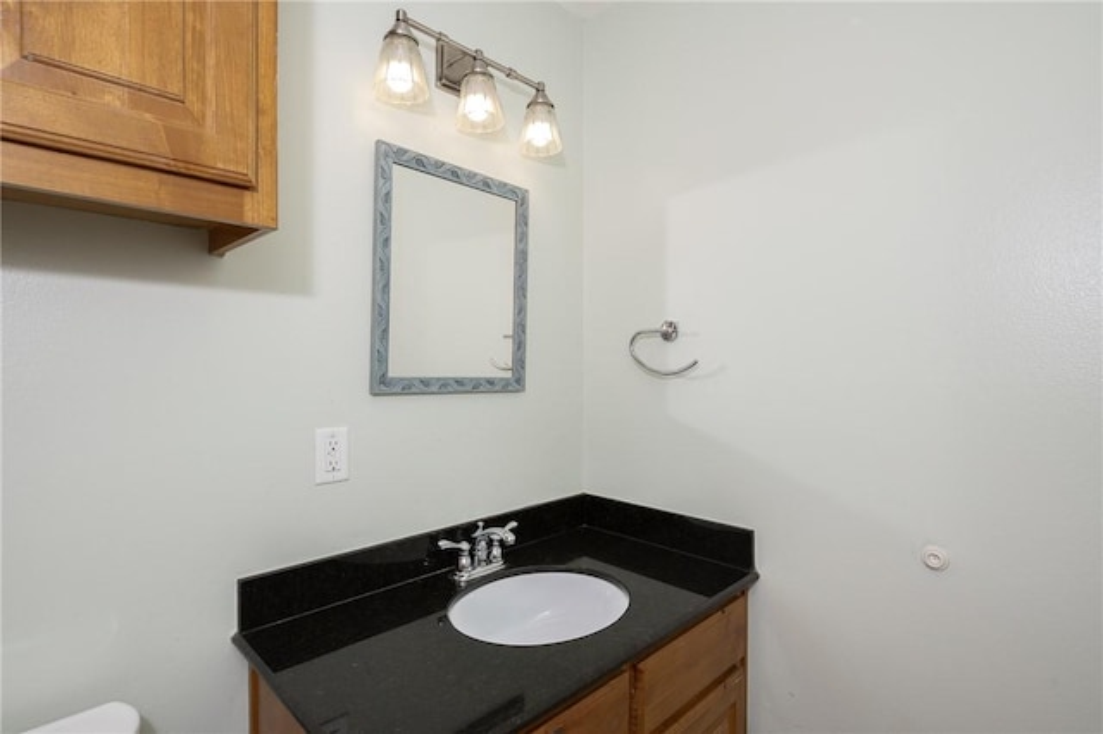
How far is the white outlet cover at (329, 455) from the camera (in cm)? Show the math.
Edges: (331, 427), (331, 483)
True span: about 13.1 cm
Span in the image = 483 - 427 = 56 px
Focal length: about 540 px
Distance from the camera = focal length * true span / span in the image = 540 * 13.1 / 56 = 126.3 cm
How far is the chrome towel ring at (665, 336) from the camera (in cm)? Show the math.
Edges: (647, 328), (674, 377)
True span: about 17.6 cm
Span in the image = sqrt((674 - 647)^2 + (377 - 328)^2) = 56 px
Distance from the camera = focal length * true span / span in the image = 540 * 17.6 / 56 = 169.7 cm
